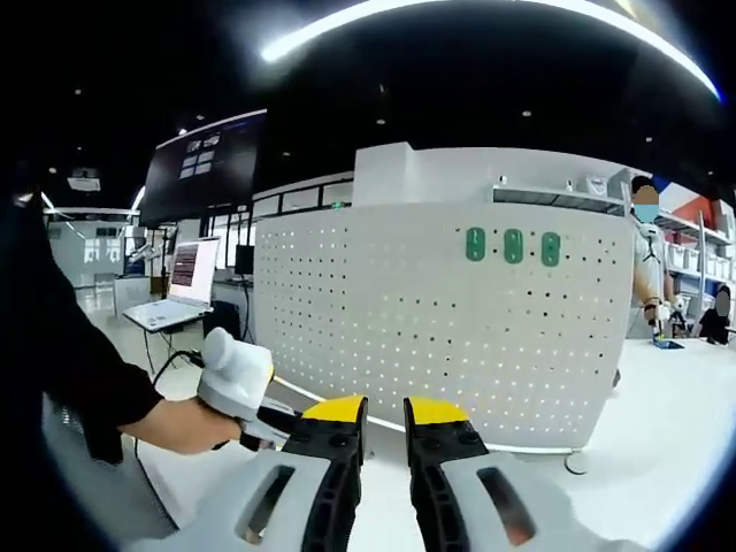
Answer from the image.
How far is pixel <239, 297> from where the picture was taken? Round it.

approximately 2.3 m

Work out how far pixel <490, 163> is from the camera's viewpoint. Round it.

approximately 2.4 m

Who's farther from the camera here, the plate at <460, 334> or pixel <411, 156>?

pixel <411, 156>

Please determine whether pixel <383, 475> is closer to the camera than pixel <460, 182>. Reply YES or NO.

YES

Camera-to-pixel <395, 276> range? Round it.

approximately 0.4 m

